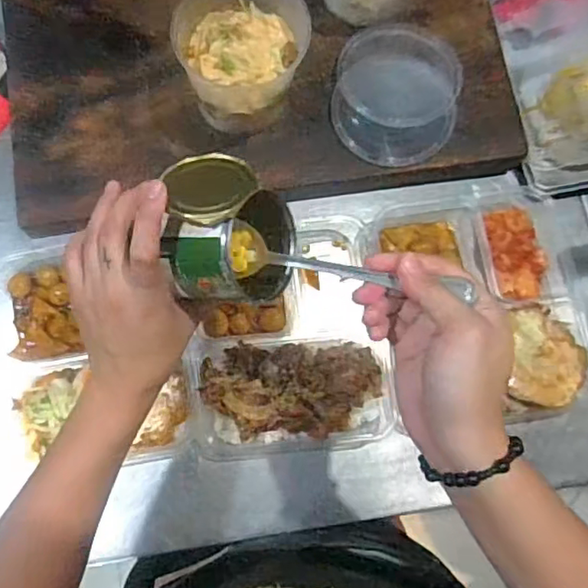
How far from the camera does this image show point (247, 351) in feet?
1.76

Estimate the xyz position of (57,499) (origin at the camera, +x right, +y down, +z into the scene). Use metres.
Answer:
(-0.154, 0.133, 0.362)

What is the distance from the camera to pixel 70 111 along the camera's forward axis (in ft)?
1.89

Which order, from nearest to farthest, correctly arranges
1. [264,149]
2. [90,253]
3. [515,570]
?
[515,570] → [90,253] → [264,149]

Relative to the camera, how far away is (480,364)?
0.32 meters

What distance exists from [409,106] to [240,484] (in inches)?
15.90

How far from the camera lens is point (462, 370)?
325 millimetres

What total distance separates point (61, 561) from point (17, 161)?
0.39m

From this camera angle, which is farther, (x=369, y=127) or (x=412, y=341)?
(x=369, y=127)

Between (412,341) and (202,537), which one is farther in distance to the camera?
(202,537)

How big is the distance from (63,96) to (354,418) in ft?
1.40

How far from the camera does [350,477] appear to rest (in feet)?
1.85

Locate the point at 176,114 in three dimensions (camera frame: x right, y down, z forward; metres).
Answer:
(-0.122, -0.182, 0.589)

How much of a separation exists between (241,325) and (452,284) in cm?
26.1

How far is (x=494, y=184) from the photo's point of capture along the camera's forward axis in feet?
2.14

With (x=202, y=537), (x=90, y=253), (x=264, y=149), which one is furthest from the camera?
(x=264, y=149)

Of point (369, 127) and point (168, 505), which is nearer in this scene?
point (168, 505)

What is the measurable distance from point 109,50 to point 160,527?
0.48 m

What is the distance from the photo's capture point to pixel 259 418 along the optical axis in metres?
0.53

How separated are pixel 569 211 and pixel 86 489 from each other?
55.0 cm

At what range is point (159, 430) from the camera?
527mm

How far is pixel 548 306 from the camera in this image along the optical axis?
0.58 metres

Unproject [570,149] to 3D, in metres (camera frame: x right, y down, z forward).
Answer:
(0.273, -0.145, 0.644)
